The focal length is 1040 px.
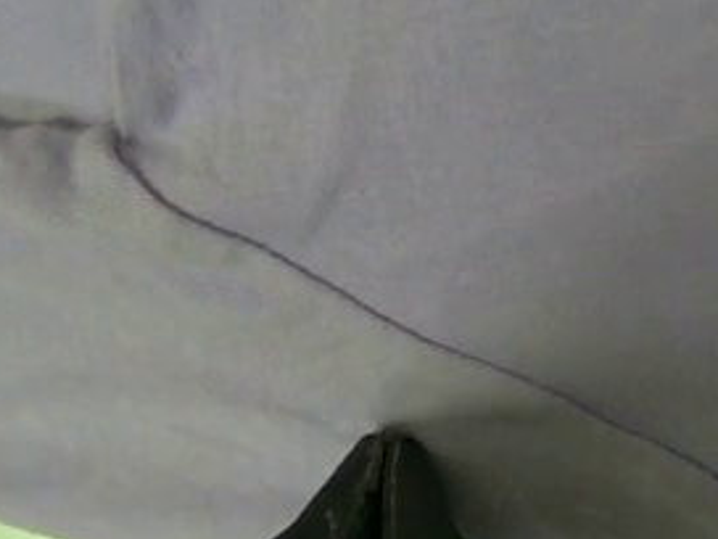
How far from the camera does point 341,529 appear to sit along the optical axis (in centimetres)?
10.6

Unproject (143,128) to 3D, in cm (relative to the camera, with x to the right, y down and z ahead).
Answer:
(-2.9, -1.9, 14.3)

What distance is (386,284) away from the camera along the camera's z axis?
0.431 ft

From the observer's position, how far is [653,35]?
0.098 meters

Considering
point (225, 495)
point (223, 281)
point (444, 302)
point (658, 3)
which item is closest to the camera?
point (658, 3)

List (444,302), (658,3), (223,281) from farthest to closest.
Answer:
(223,281) → (444,302) → (658,3)

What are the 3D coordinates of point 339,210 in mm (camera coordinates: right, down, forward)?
(-2, -7, 130)

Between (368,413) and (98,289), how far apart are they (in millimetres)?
49

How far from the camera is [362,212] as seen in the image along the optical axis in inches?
5.04

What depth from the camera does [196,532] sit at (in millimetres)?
188

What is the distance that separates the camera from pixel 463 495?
14.3 cm

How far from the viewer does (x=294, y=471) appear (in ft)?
0.531

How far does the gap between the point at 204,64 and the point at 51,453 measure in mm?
102

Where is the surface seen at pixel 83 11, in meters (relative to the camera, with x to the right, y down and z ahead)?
(-0.036, -0.033, 0.140)

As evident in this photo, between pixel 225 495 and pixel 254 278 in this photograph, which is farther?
pixel 225 495

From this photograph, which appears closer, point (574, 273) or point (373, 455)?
point (574, 273)

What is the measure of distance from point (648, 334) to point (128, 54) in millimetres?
75

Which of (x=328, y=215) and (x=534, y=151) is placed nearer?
(x=534, y=151)

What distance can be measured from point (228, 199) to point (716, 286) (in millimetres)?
65

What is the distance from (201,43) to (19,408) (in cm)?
9.9

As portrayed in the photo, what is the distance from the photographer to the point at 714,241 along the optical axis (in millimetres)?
104

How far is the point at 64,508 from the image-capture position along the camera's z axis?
210mm

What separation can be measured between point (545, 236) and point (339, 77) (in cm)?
3.0
